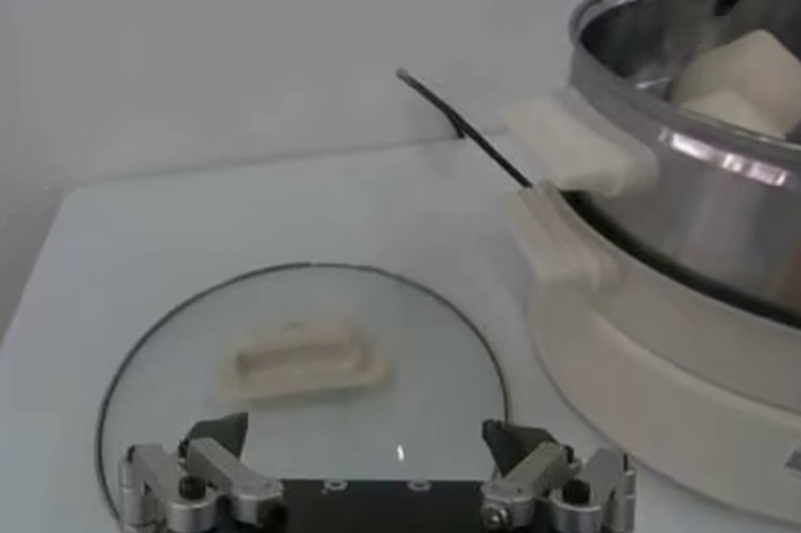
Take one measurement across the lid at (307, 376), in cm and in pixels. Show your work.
Physical size ≈ 28.2 cm
Endpoints: (108, 389), (496, 365)
Size in pixels = √((496 - 108)² + (389 - 365)²) = 389 px
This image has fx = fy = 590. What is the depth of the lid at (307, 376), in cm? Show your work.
Depth = focal length × physical size / size in pixels = 590 × 28.2 / 389 = 42.8 cm
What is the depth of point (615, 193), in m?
0.28
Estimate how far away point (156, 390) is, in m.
0.42
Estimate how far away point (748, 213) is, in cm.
24.5
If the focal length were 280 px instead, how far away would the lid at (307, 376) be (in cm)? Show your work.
Depth = focal length × physical size / size in pixels = 280 × 28.2 / 389 = 20.3 cm
